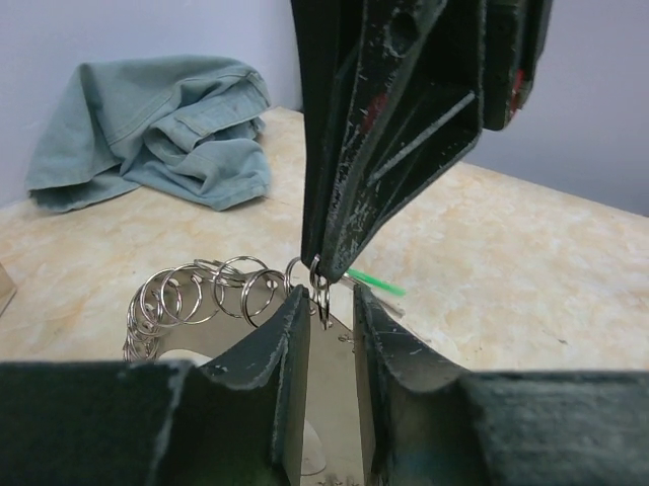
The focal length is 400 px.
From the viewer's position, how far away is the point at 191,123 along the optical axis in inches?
20.95

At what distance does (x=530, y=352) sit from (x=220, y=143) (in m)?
0.43

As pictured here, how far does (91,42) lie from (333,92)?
21.53 inches

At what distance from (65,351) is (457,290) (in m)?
0.36

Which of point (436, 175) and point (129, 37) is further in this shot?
point (129, 37)

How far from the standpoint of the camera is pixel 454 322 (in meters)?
0.36

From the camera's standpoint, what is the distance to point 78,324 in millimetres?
352

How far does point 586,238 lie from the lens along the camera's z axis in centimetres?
46.5

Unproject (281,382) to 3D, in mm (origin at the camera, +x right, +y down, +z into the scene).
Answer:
(-10, 27, 78)

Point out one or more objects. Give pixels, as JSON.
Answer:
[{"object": "rings", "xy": [193, 297]}]

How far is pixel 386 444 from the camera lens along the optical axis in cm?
6.7

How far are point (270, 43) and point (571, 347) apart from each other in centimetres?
69.0

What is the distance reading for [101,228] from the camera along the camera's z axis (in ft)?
1.54

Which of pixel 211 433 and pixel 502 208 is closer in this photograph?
pixel 211 433

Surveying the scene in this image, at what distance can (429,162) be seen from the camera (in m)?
0.15

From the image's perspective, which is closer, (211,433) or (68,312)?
(211,433)

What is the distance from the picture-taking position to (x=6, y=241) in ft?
1.46

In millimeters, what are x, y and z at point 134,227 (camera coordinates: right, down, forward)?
(-233, -20, 470)
